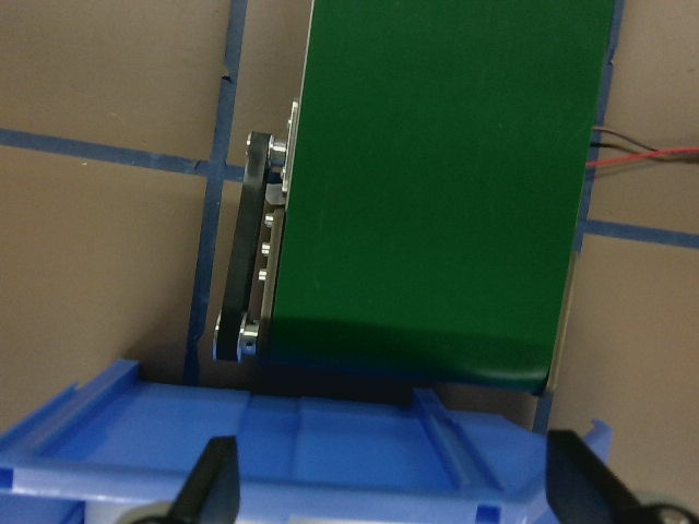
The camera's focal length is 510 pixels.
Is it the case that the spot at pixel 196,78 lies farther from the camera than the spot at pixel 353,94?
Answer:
Yes
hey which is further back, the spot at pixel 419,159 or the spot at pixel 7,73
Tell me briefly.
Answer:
It's the spot at pixel 7,73.
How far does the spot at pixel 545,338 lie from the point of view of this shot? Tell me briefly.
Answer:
Maybe 27.1 centimetres.
